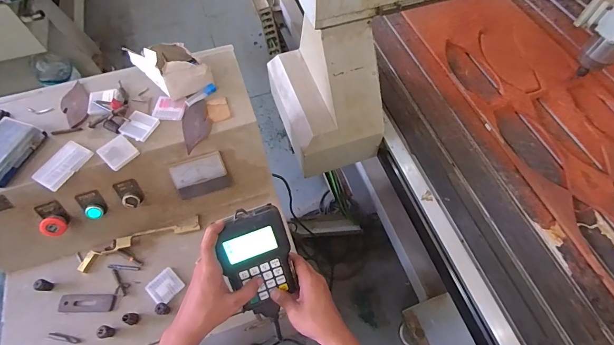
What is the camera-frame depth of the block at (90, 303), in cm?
59.7
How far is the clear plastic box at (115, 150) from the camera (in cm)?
57.5
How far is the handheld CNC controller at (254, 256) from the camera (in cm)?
48.7
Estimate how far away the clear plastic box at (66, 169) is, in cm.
56.4
